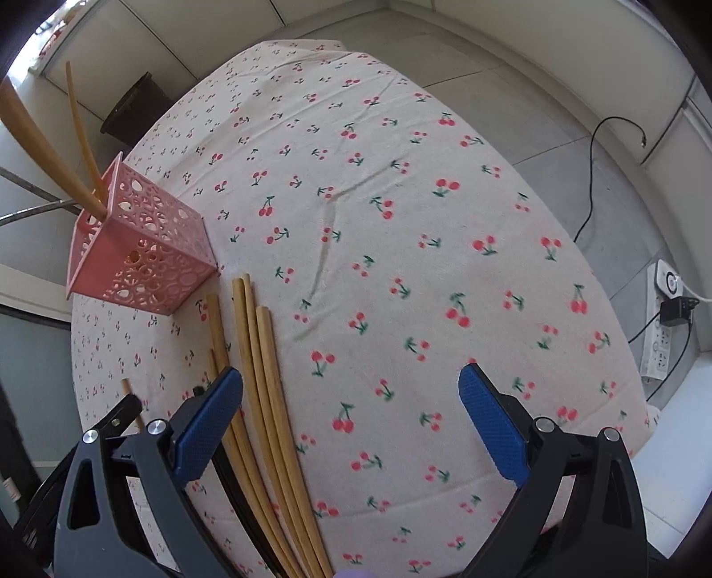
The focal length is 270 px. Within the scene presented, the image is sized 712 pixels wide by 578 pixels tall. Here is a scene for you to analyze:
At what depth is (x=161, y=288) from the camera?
169 mm

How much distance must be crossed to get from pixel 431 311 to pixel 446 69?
71.8 cm

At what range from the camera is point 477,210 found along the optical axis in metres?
0.147

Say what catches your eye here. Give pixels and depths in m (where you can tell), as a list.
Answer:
- power strip (658, 343)
- black cable (592, 177)
- round table (445, 222): 0.151 m

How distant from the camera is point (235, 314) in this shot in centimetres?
17.2

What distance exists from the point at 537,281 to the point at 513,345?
1.54 inches

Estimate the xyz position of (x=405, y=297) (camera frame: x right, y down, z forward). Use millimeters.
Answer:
(30, 2, 149)

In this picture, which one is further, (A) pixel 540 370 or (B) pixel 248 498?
(B) pixel 248 498

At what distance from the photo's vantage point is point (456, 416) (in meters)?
0.127

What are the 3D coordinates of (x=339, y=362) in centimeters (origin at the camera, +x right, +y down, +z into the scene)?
(-0.7, 3.8, 15.2)

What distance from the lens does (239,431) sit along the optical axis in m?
0.156

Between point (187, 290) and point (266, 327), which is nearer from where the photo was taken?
point (266, 327)

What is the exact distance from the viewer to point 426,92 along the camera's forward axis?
18.2 cm

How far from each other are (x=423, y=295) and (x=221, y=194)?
18.9 cm

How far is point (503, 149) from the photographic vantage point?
41.5cm

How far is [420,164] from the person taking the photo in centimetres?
16.4

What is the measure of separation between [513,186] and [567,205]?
0.368 m

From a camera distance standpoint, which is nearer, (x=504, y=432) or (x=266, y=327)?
(x=504, y=432)
